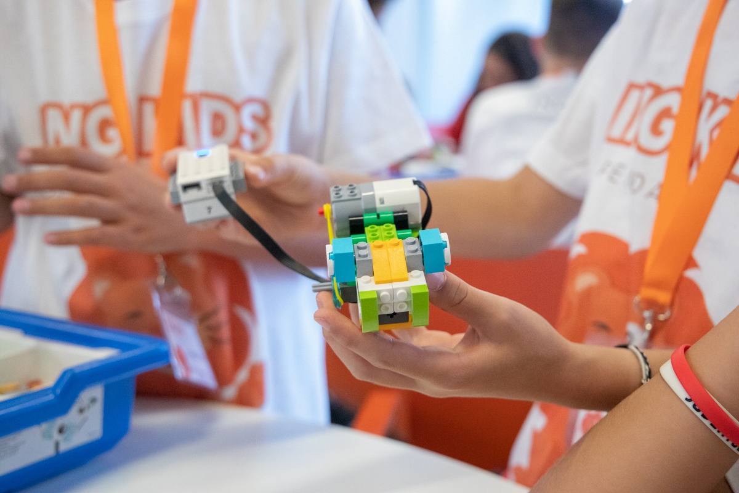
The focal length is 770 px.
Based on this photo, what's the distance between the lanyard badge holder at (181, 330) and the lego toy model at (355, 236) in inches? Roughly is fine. about 9 inches
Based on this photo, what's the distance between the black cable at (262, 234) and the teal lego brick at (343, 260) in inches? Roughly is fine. about 4 inches
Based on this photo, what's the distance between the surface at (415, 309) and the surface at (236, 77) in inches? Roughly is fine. about 11 inches
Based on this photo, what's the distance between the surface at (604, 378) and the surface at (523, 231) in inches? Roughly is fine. about 7 inches
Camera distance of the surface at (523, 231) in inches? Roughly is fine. about 22 inches
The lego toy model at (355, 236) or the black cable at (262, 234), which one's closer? the lego toy model
